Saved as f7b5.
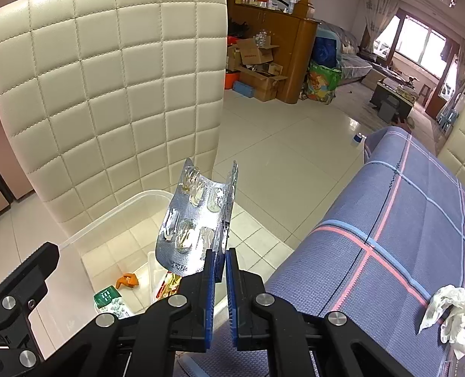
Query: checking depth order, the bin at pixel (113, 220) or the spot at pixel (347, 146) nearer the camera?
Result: the bin at pixel (113, 220)
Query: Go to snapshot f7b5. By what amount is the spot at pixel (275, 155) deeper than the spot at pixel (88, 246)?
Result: 119.0 cm
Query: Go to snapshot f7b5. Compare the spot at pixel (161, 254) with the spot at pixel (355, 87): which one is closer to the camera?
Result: the spot at pixel (161, 254)
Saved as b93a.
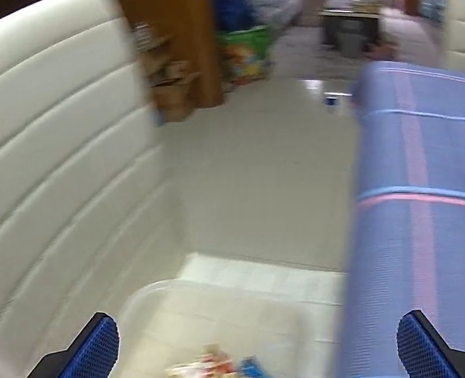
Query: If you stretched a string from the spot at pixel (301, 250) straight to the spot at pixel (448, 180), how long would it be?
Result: 101.2 cm
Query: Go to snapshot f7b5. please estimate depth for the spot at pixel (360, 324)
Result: 13.0 cm
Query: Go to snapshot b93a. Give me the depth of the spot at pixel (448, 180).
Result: 28.4 cm
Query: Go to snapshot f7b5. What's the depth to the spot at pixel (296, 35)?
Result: 165.7 cm
